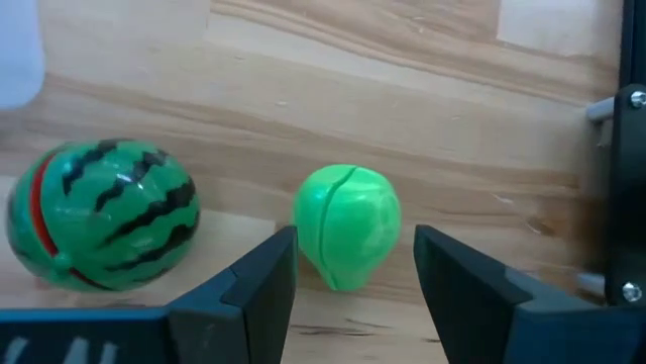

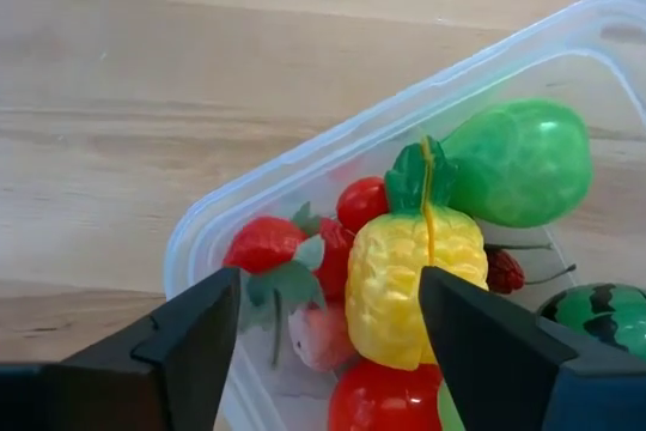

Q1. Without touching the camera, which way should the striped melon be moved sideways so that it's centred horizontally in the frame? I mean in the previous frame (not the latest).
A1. right

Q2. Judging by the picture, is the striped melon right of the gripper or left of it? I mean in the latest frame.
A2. right

